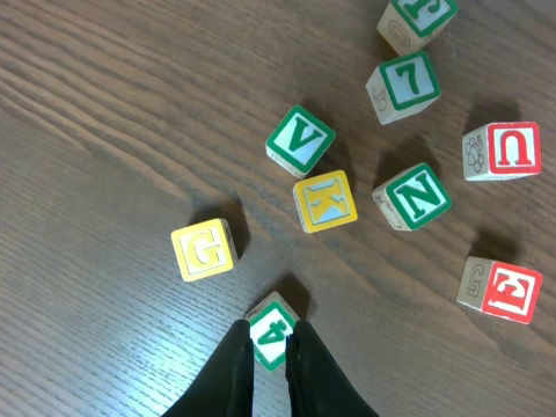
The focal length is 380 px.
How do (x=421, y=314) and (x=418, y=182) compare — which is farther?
(x=421, y=314)

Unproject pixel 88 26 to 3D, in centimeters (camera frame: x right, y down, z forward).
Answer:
(-12.9, -12.4, 25.0)

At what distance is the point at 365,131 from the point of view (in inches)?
9.75

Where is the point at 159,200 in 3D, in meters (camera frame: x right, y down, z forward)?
(-0.078, -0.005, 0.244)

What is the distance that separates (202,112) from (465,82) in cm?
17.4

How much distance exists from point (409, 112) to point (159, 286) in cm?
19.4

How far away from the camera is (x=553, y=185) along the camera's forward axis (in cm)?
24.7

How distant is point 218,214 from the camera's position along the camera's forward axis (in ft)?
0.801

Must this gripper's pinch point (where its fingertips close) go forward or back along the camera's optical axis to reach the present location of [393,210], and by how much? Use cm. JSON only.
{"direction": "forward", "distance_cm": 12.4}

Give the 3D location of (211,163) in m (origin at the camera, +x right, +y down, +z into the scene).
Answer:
(-0.044, -0.029, 0.246)

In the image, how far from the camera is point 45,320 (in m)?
0.240

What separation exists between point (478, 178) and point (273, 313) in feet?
0.499

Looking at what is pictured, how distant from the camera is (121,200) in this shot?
0.244 meters

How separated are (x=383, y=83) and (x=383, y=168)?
0.054m

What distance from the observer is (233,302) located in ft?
0.793

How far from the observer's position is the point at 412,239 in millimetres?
244

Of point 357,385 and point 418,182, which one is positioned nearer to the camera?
point 418,182

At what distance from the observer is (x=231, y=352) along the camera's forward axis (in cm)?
7.4

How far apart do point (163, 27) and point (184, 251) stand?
6.04 inches

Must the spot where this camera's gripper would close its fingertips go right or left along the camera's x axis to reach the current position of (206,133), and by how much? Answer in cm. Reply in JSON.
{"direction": "left", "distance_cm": 4.3}

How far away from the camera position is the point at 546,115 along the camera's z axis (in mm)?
249

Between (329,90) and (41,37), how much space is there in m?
0.199

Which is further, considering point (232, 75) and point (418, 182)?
point (232, 75)

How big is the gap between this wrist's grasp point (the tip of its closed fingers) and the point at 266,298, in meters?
0.140

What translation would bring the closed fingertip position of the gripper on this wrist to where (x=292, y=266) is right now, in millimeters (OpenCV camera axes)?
(13, 4, 148)
